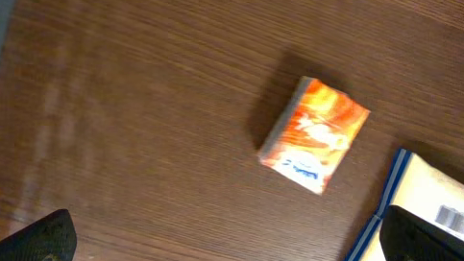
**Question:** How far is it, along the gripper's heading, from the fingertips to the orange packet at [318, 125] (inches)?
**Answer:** 5.1

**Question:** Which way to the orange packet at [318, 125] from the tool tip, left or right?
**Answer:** right

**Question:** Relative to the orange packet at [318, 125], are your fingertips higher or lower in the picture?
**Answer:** lower

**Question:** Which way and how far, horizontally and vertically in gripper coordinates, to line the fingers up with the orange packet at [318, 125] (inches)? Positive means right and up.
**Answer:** 2.5, -1.3

